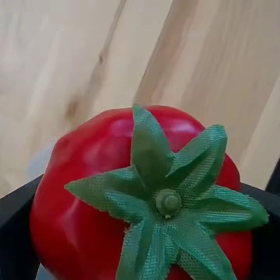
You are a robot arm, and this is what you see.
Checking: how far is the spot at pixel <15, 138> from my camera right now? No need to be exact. roughly 23 cm
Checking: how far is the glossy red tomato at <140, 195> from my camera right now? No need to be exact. roughly 7 cm
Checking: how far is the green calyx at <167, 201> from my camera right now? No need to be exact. roughly 7 cm
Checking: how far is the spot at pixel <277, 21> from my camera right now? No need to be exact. roughly 29 cm
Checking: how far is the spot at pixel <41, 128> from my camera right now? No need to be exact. roughly 23 cm
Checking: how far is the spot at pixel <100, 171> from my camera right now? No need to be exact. roughly 7 cm
